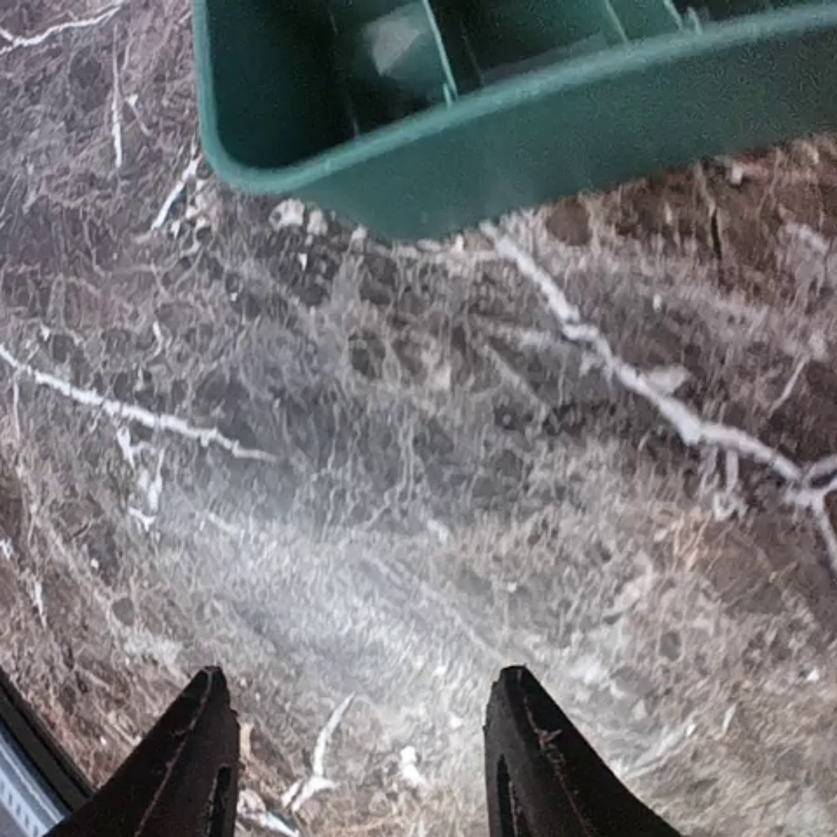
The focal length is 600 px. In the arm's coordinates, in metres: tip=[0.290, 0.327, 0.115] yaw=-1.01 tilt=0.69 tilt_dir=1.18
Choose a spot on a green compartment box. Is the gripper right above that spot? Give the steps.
Green compartment box: pixel (417, 129)
Going straight down, the gripper lands at: (503, 602)
Error right in the picture ≈ 0.005 m (as if seen from straight overhead; perspective puts the point's pixel left of the landing spot)
Error up in the picture ≈ 0.115 m
Picture right, in the arm's axes = (cos(yaw), sin(yaw)) = (cos(-1.01), sin(-1.01)) = (0.532, -0.847)
Picture up, in the arm's axes = (-sin(yaw), cos(yaw)) = (0.847, 0.532)
Move = error right · picture right + error up · picture up = 0.005 · (0.532, -0.847) + 0.115 · (0.847, 0.532) = (0.100, 0.057) m
Target = tip + move = (0.290, 0.327) + (0.100, 0.057) = (0.390, 0.384) m
Distance to move = √(0.100² + 0.057²) = 0.115 m
Lined up (within 0.02 m)? 0.115 ≥ 0.02, so no
